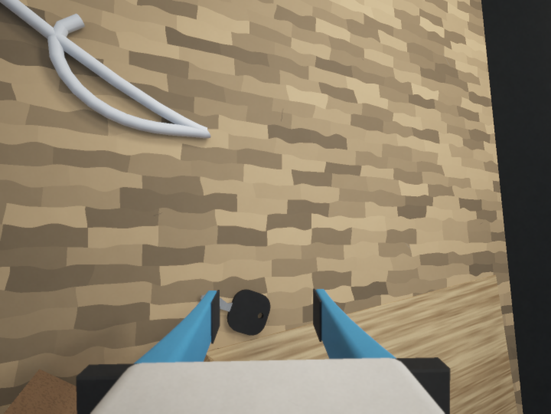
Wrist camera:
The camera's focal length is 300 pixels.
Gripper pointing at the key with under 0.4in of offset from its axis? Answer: No.
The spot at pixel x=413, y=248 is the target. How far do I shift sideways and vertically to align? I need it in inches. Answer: 5.1in to the right, 0.4in up.
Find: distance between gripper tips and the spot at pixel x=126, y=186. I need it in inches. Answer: 4.1in.
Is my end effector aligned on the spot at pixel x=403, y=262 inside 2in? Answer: No.
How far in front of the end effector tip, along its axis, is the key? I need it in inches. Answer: 1.8in.
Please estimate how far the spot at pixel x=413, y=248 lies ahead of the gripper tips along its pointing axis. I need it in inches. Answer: 4.4in.
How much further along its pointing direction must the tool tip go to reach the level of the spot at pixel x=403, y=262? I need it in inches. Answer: 4.2in.
